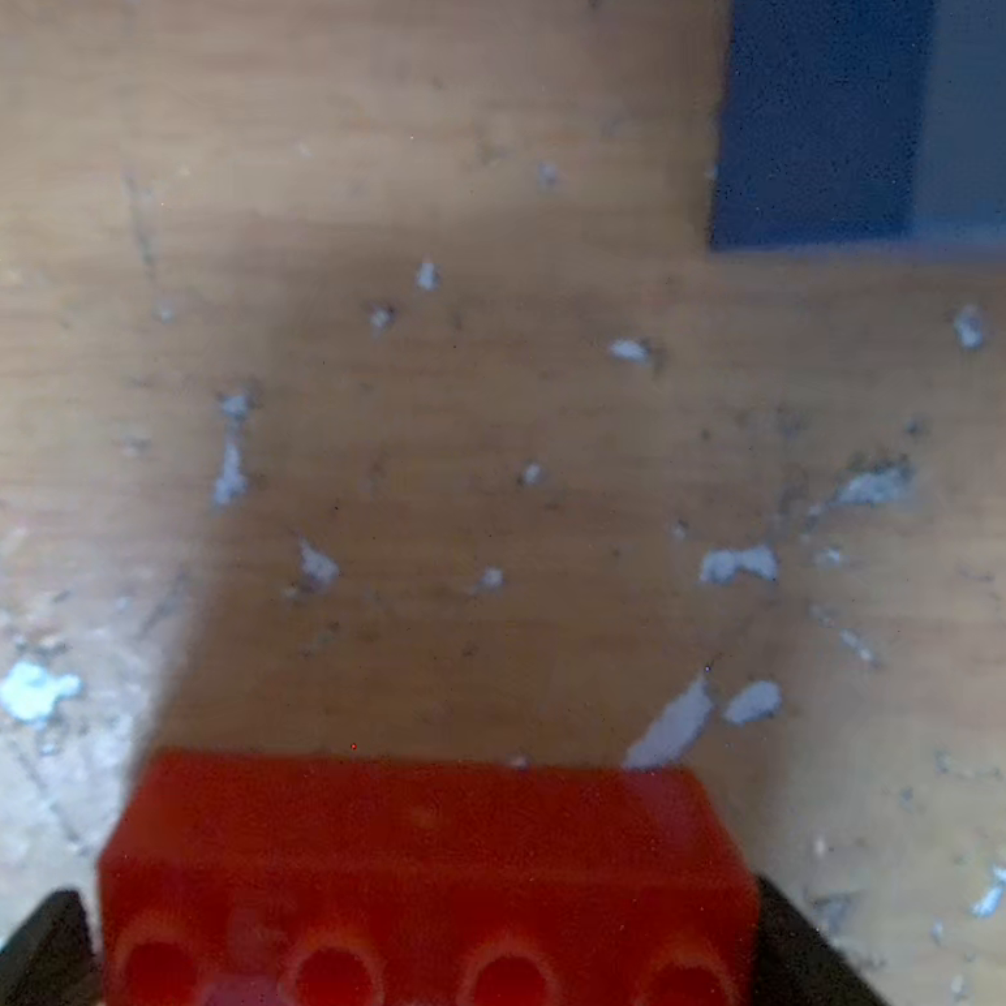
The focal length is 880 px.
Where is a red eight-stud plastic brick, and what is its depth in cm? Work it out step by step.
Pixel: (426, 964)
Opposite edges: (104, 964), (745, 988)
Apparent size = sqrt((745 - 104)^2 + (988 - 964)^2) = 641 px
True size ≈ 5.9 cm
Depth = focal length * true size / apparent size = 880 * 5.9 / 641 = 8.1 cm
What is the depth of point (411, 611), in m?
0.10
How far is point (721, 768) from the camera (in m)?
0.10
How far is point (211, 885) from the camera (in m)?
0.08
